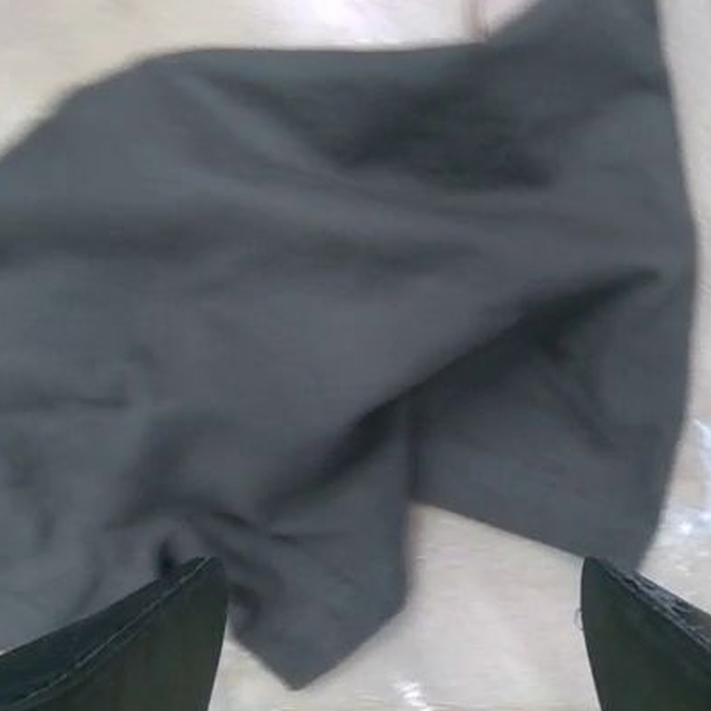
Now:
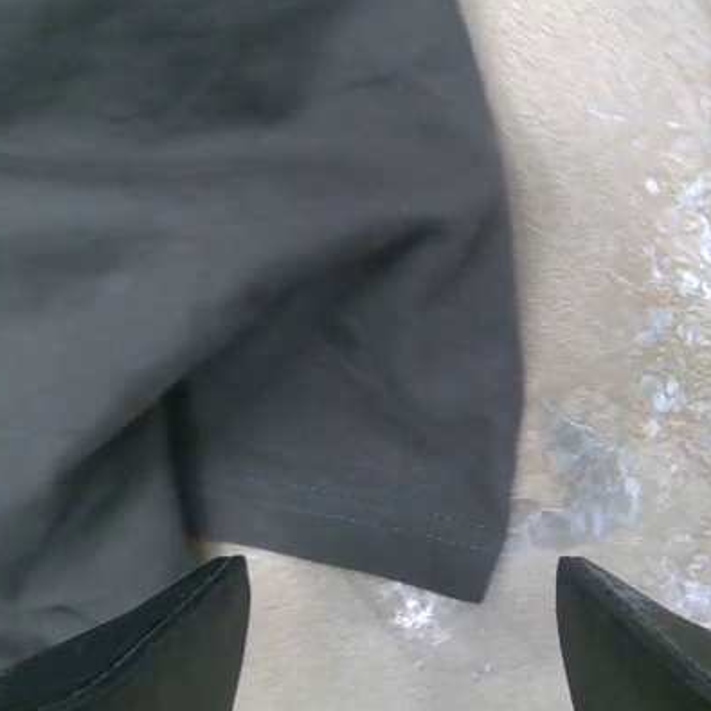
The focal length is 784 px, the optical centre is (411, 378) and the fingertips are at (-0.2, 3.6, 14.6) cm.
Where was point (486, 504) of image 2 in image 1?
[646, 499]
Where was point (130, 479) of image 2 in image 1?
[379, 441]
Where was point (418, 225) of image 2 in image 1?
[640, 270]
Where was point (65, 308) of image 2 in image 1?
[385, 296]
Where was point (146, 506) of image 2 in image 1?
[388, 464]
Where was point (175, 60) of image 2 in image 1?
[489, 137]
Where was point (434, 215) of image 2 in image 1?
[653, 264]
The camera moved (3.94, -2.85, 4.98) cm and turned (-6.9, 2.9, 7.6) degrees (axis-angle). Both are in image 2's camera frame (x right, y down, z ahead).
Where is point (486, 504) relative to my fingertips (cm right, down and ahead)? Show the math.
In image 1: (646, 499)
Lens distortion: small
Corrected for the turn = (646, 499) rotated by (6.9, -2.9, -7.6) degrees = (609, 374)
Shift in y = 374 - 504 = -130 px
Pixels from centre = 374 - 378 = -4 px
Depth = (focal length · move down - pixels from centre · move ahead) / shift = (784 · (-2.85) - (-4) · 4.98) / (-130) = (-2234.4 - (-19.92)) / (-130) = -2214.48 / (-130) = 17.0 cm
Right of the camera = (x - centre x) · depth / focal length = (486 - 411) · 17.0 / 784 = 1.6 cm
Down from the camera = (y - centre y) · depth / focal length = (504 - 378) · 17.0 / 784 = 2.7 cm
Offset = (right, down, depth) - fingertips = (1.6, 2.7, 17.0) - (-0.2, 3.6, 14.6) = (1.8, -0.9, 2.4) cm
Is that point where the fingertips would close? no
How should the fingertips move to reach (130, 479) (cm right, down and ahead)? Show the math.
In image 1: (379, 441)
Lens distortion: small
Corrected for the turn = (379, 441) rotated by (6.9, -2.9, -7.6) degrees = (342, 353)
Shift in x = 342 - 130 = 212 px
Pixels from centre = 342 - 411 = -69 px
Depth = (focal length · move right - pixels from centre · move ahead) / shift = (784 · 3.94 - (-69) · 4.98) / 212 = (3088.96 - (-343.62)) / 212 = 3432.58 / 212 = 16.2 cm
Right of the camera = (x - centre x) · depth / focal length = (130 - 411) · 16.2 / 784 = -5.8 cm
Down from the camera = (y - centre y) · depth / focal length = (479 - 378) · 16.2 / 784 = 2.1 cm
Offset = (right, down, depth) - fingertips = (-5.8, 2.1, 16.2) - (-0.2, 3.6, 14.6) = (-5.6, -1.5, 1.6) cm
Is that point where the fingertips would close? no
